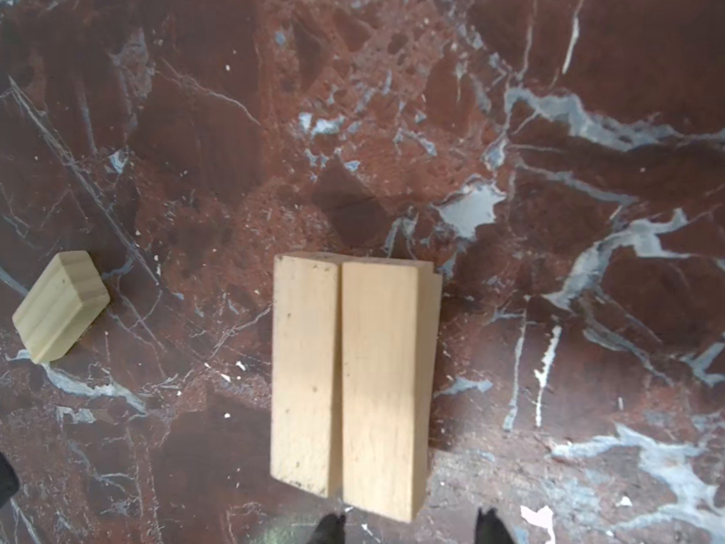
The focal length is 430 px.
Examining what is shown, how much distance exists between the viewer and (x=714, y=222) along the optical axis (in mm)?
108

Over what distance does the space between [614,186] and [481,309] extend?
53 mm

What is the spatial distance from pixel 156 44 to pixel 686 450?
24.7cm

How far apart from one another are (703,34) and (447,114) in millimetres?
71

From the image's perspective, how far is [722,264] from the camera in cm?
10.8

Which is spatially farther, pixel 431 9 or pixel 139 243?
pixel 139 243

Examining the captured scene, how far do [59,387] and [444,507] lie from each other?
23.7 cm

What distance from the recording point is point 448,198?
14.4cm

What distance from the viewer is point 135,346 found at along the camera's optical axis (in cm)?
23.2

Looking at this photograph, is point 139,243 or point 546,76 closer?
point 546,76

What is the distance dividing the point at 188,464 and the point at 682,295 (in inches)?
8.81

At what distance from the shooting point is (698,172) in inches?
4.29

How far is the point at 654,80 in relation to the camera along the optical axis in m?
0.112

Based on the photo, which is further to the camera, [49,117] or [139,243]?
[49,117]

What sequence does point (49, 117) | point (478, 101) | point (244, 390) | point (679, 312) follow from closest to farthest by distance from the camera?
point (679, 312) < point (478, 101) < point (244, 390) < point (49, 117)

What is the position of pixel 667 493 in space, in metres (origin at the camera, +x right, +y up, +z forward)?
(0.092, -0.063, 0.119)

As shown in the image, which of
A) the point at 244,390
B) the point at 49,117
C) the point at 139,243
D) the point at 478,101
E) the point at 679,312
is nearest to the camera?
the point at 679,312

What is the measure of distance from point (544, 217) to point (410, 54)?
0.222 ft

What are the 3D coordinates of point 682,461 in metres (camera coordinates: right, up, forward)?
(0.095, -0.053, 0.117)

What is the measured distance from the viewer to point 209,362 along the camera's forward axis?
0.207m

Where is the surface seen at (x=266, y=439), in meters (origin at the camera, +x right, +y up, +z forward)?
(-0.042, -0.070, 0.195)

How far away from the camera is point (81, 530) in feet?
0.909

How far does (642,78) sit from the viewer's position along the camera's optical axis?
0.113 metres
